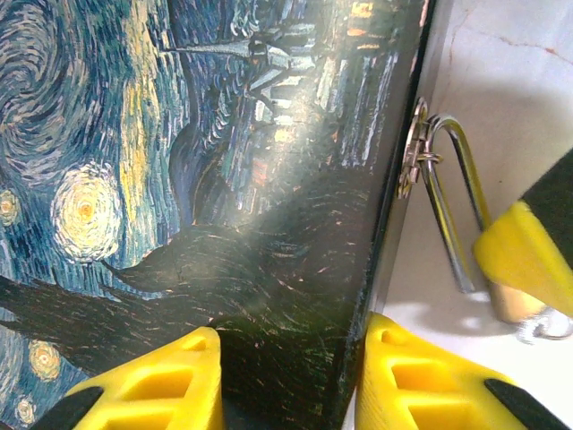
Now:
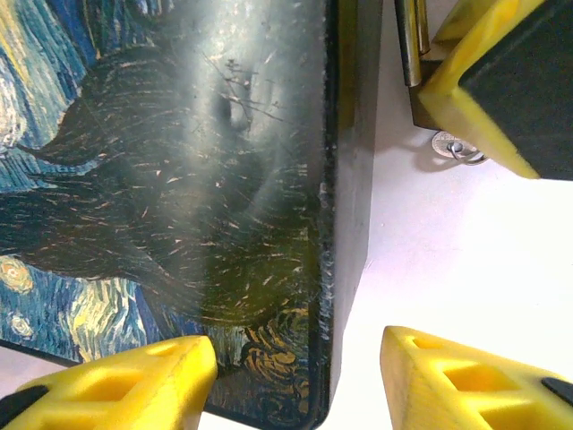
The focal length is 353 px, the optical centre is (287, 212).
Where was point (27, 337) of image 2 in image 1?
[25, 424]
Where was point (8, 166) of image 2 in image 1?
[86, 273]
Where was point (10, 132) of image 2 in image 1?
[101, 249]
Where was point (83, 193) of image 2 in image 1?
[140, 314]
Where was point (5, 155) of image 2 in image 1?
[88, 264]
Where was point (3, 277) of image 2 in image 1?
[32, 360]
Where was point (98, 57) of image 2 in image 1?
[193, 224]
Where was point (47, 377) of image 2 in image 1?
on the gripper
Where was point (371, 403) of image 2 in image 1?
out of view
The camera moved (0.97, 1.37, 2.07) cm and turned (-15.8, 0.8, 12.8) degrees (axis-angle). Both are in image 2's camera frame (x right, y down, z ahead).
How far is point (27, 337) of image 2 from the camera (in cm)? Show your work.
Match in image 1: (25, 424)
Lens distortion: small
Without the rotation = (25, 424) rotated by (15.8, -0.8, -12.8) degrees = (89, 354)
Disparity in x = 89 - 27 = 62 px
Pixels from centre = 89 - 287 = -198 px
Depth = (focal length × move right - pixels from centre × move ahead) / disparity = (353 × 0.97 - (-198) × 2.07) / 62 = (342.41 - (-409.86)) / 62 = 752.27 / 62 = 12.1 cm
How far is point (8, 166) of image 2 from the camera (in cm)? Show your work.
Match in image 1: (86, 273)
Lens distortion: small
Without the rotation = (86, 273) rotated by (15.8, -0.8, -12.8) degrees = (92, 219)
Disparity in x = 92 - 8 = 84 px
Pixels from centre = 92 - 287 = -195 px
Depth = (focal length × move right - pixels from centre × move ahead) / disparity = (353 × 0.97 - (-195) × 2.07) / 84 = (342.41 - (-403.65)) / 84 = 746.06 / 84 = 8.9 cm
